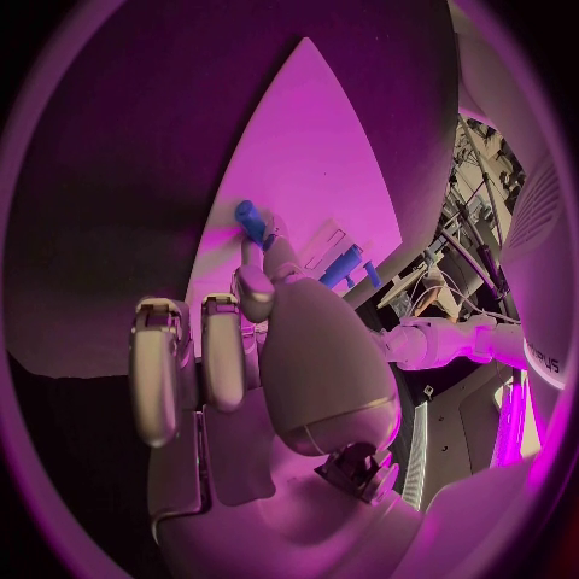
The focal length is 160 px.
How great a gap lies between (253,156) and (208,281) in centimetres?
10.4

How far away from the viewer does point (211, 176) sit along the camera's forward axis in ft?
0.28

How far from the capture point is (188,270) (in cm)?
13.0

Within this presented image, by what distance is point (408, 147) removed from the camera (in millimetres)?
121

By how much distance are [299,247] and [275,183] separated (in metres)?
0.08

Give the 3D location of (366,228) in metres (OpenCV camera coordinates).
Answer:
(0.113, -0.067, 0.203)

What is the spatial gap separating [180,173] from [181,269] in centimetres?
7.2

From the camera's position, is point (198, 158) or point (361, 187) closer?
point (198, 158)

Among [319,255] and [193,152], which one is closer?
[193,152]

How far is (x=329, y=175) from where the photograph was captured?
11.7 centimetres

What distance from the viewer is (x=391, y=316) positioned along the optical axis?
221.4 centimetres

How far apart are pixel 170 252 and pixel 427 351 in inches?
19.47

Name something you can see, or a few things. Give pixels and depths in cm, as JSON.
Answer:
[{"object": "board", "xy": [302, 145], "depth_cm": 9.0}]

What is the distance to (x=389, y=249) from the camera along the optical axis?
1.014ft

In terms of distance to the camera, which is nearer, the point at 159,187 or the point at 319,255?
the point at 159,187

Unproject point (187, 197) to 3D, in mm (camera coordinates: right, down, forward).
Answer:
(-62, -46, 86)

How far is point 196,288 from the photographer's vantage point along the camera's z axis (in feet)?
0.49

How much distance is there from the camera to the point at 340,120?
83mm
